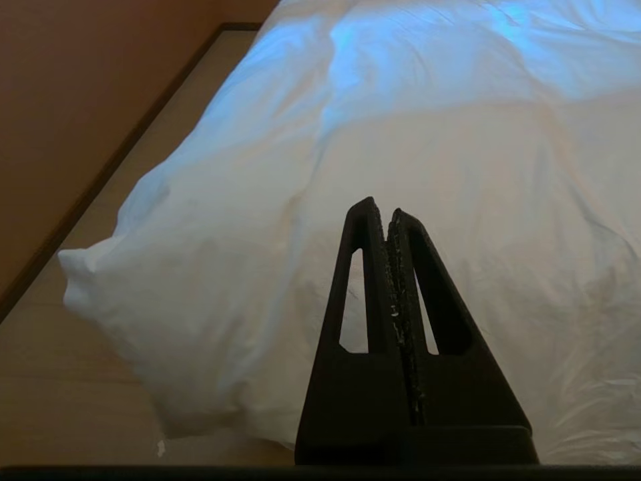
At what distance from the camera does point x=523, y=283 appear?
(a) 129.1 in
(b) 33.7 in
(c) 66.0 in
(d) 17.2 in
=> d
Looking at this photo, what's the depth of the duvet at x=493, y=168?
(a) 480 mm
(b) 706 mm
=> a
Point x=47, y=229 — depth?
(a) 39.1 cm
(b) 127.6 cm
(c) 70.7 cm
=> b
